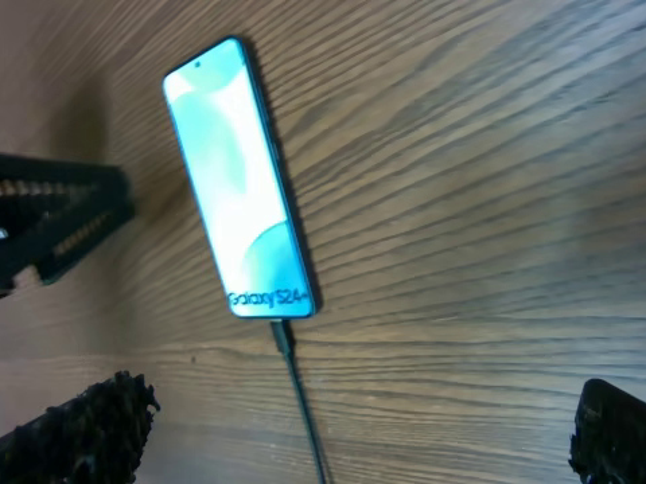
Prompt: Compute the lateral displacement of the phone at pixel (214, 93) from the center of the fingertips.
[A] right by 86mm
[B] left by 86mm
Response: [B] left by 86mm

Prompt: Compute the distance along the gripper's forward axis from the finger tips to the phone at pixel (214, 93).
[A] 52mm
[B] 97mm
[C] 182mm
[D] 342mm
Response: [C] 182mm

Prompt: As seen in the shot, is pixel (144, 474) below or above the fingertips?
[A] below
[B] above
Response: [A] below

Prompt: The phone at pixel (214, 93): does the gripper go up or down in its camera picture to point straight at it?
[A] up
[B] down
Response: [A] up

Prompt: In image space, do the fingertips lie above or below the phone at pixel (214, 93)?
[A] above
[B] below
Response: [B] below

